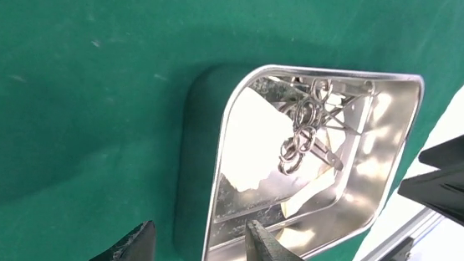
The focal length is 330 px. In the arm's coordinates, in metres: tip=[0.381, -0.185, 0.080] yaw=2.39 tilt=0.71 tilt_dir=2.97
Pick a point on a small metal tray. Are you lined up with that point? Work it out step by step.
Small metal tray: at (211, 211)
Where the gripper would land if it went straight down: (139, 169)
Offset right in the picture ≈ 0.024 m
Offset up in the picture ≈ -0.016 m
Picture right, in the arm's axes = (cos(yaw), sin(yaw)) = (cos(2.39), sin(2.39)) = (-0.731, 0.683)
Picture up, in the arm's axes = (-sin(yaw), cos(yaw)) = (-0.683, -0.731)
Move = offset right · picture right + offset up · picture up = 0.024 · (-0.731, 0.683) + (-0.016) · (-0.683, -0.731) = (-0.007, 0.028) m
New position = tip + move = (0.381, -0.185) + (-0.007, 0.028) = (0.374, -0.157) m
Length of the move = √((-0.007)² + 0.028²) = 0.029 m
Lined up (within 0.02 m)? 0.029 ≥ 0.02, so no
